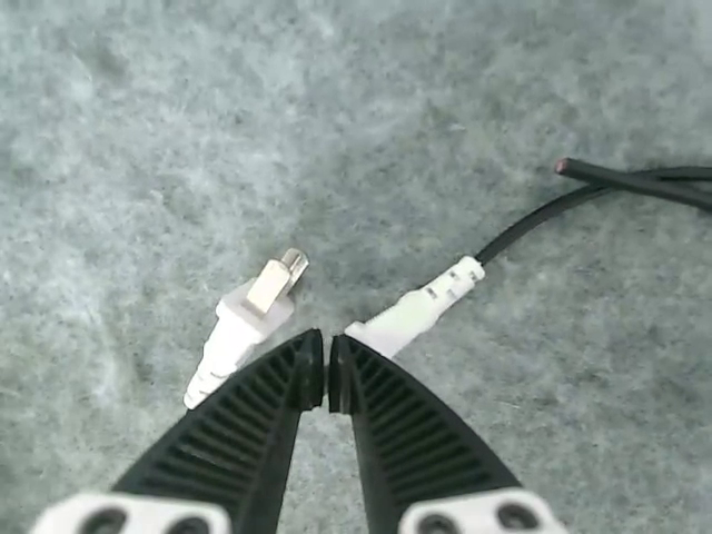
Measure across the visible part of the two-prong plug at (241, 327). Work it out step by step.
Physical size ≈ 1.4 cm
Edge pixels: (218, 303), (257, 343)
Size in the image = sqrt((257 - 218)^2 + (343 - 303)^2) = 56 px
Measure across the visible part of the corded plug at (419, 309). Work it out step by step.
Physical size ≈ 1.0 cm
Edge pixels: (409, 292), (430, 327)
Size in the image = sqrt((430 - 409)^2 + (327 - 292)^2) = 41 px
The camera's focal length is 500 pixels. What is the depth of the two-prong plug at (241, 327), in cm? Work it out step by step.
Distance from the camera = focal length * physical size / size in the image = 500 * 1.4 / 56 = 12.5 cm
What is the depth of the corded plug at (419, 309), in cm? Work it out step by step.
Distance from the camera = focal length * physical size / size in the image = 500 * 1.0 / 41 = 12.2 cm
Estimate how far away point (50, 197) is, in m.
0.141
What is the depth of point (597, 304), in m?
0.138
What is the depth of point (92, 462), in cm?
15.7
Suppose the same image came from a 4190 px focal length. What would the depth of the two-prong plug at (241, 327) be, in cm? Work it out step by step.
Distance from the camera = focal length * physical size / size in the image = 4190 * 1.4 / 56 = 104.8 cm
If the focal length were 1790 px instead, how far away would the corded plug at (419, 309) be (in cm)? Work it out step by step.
Distance from the camera = focal length * physical size / size in the image = 1790 * 1.0 / 41 = 43.7 cm
